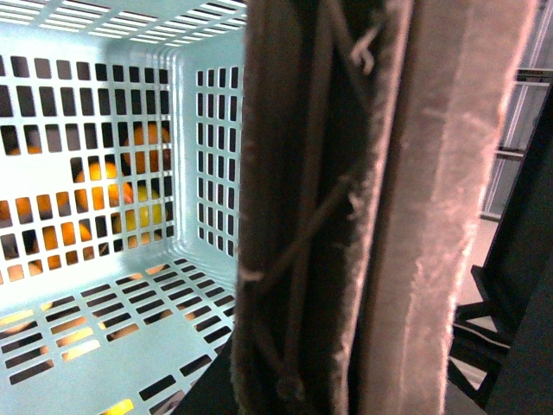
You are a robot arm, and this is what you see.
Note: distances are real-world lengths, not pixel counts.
The straight-line distance between the point at (37, 352) and the point at (77, 346) is 1 in.
The distance between the lens and the point at (77, 138) is 11 in.
The point at (37, 352) is at a depth of 10 in.
Between the point at (163, 293) and the point at (77, 138), the distance is 6 in.
